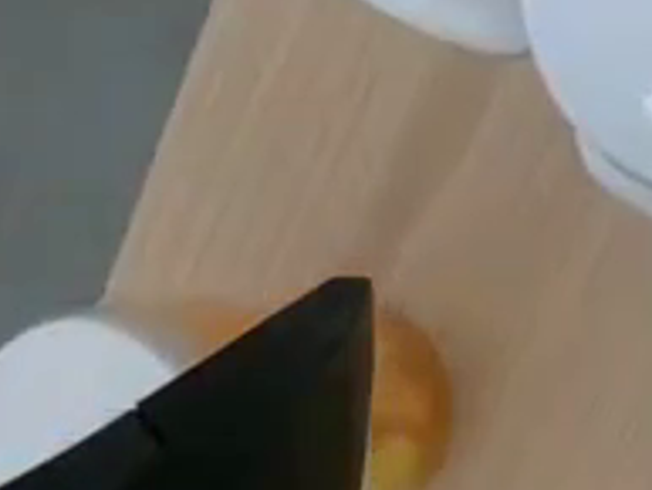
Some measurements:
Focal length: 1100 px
how far away is pixel column 491, row 488 from the camera in this shot
(in m) Leave out the unit.
0.181

What's the spatial distance between pixel column 596, row 255 and the orange bottle seen at column 407, row 403? (in m) Leave out the unit.
0.038

Report the point-to-point distance between pixel column 369, row 25 and pixel column 109, row 454. (in m) Leave out the unit.
0.127

Along the viewing direction, how far away is the orange bottle seen at column 407, row 403? (in m) Leave out the unit.
0.178

